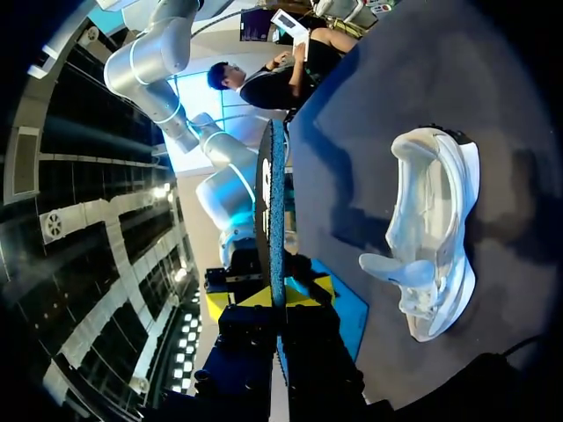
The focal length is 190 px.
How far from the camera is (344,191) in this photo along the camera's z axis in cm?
48.4

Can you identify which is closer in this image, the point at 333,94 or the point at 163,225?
the point at 333,94

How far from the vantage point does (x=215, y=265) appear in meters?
2.606

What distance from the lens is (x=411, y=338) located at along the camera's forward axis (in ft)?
0.754

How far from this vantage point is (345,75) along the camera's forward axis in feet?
1.166

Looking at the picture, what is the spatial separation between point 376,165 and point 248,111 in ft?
6.229

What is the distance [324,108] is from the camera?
51.3 cm

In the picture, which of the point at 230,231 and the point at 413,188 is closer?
the point at 413,188

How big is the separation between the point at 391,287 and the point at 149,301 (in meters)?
5.442

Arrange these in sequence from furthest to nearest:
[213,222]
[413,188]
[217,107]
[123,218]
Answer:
1. [123,218]
2. [213,222]
3. [217,107]
4. [413,188]

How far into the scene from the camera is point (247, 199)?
379 millimetres

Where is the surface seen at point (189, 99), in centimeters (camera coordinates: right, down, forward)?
(-84.0, -107.1, 133.5)

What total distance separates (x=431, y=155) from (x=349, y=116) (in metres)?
0.331

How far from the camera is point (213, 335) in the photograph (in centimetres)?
194.9

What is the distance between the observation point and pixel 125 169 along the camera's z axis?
10.919 feet

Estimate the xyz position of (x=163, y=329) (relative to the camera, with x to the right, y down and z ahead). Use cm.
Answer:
(-339.6, 332.1, 385.5)

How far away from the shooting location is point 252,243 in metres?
0.274

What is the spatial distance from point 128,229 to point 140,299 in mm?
1785

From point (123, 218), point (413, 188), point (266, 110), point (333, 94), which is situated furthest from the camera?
point (123, 218)

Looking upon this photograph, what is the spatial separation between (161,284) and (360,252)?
19.035ft

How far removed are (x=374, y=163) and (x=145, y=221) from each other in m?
5.469

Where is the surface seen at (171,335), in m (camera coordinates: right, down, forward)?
(-3.173, 3.507, 3.885)

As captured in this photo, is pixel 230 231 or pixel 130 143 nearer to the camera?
pixel 230 231
